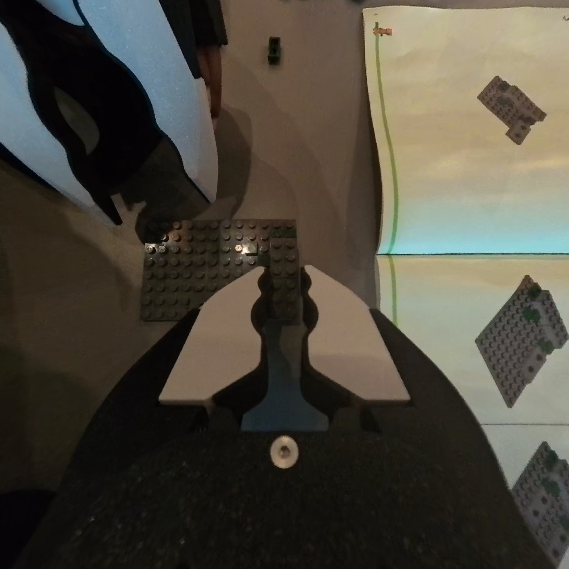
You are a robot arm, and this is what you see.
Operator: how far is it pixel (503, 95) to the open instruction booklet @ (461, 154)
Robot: around 6.2cm
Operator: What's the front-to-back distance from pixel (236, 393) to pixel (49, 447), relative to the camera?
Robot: around 7.3cm
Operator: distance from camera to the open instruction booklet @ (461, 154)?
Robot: around 14.6cm
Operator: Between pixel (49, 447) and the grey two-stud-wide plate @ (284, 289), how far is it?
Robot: around 16.6cm
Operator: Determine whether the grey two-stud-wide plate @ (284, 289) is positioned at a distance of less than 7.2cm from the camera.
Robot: no
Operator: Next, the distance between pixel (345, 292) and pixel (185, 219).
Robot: around 11.7cm
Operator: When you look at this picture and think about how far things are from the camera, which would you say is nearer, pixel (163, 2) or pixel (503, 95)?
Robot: pixel (163, 2)
